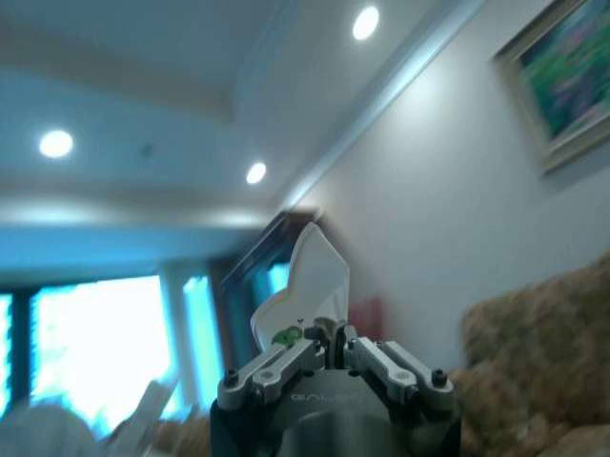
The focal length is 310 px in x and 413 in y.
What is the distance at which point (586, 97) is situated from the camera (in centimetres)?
149.6

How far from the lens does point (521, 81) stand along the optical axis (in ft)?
5.51

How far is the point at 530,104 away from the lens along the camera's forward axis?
1.66 metres

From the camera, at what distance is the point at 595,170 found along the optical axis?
4.849 feet

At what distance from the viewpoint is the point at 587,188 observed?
1498 mm

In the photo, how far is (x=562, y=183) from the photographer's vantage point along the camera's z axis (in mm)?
1566

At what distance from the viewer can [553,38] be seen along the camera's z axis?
1573 millimetres

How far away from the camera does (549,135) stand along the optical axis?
1601 mm

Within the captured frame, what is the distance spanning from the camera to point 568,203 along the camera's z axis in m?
1.55
